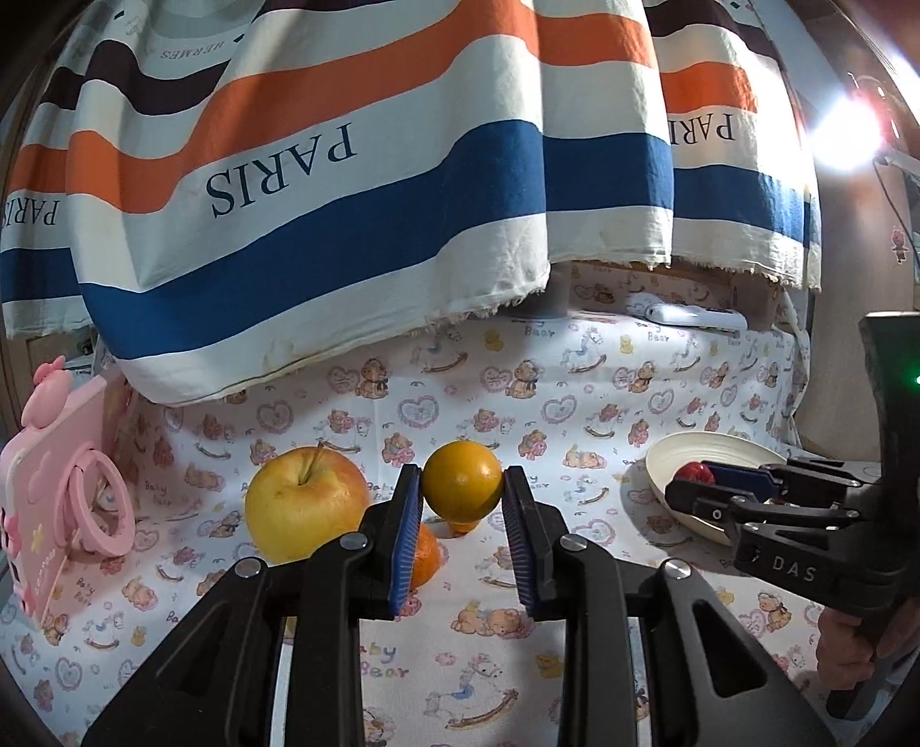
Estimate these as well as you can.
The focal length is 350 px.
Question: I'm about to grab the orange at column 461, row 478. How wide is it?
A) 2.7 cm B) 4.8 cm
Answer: A

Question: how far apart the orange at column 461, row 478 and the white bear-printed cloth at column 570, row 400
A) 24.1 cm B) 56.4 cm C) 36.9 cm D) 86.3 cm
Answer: A

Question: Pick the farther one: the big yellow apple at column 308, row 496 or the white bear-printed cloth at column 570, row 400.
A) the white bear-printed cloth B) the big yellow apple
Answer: A

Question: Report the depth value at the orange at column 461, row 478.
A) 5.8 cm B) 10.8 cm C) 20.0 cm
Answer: B

